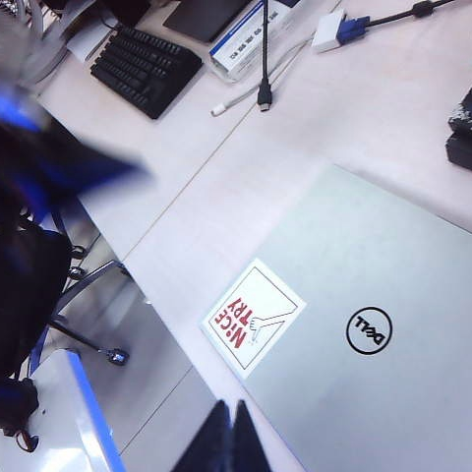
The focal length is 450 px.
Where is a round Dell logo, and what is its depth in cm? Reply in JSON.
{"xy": [368, 330], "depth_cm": 37.8}
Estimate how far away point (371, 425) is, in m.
0.342
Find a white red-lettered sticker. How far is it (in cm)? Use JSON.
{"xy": [251, 317], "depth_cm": 45.4}
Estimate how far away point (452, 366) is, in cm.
33.0
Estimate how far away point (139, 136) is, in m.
0.797
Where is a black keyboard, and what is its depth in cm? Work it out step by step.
Pixel: (145, 68)
Opposite edges: (122, 97), (165, 40)
Apparent span = √((165 − 122)² + (97 − 40)²) = 71 px
Actual span ≈ 13.1 cm
Depth = focal length × actual span ÷ apparent span = 450 × 13.1 ÷ 71 = 83.0 cm
